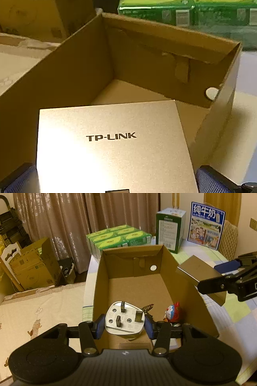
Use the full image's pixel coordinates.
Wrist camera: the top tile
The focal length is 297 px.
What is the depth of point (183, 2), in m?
0.487
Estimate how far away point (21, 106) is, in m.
0.351
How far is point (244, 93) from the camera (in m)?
0.445
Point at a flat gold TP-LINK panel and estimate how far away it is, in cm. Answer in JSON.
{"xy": [113, 164], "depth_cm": 14.1}
